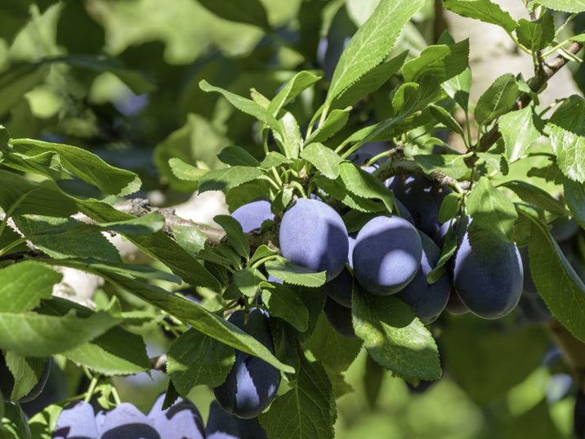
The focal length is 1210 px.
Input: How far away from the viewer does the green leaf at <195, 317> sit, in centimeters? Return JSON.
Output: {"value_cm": 42.7}
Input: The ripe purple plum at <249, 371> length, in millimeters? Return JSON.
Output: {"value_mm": 43}
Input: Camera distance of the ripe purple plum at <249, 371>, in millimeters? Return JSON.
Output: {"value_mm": 476}
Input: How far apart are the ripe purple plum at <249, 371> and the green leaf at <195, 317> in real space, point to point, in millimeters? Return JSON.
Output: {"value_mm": 57}
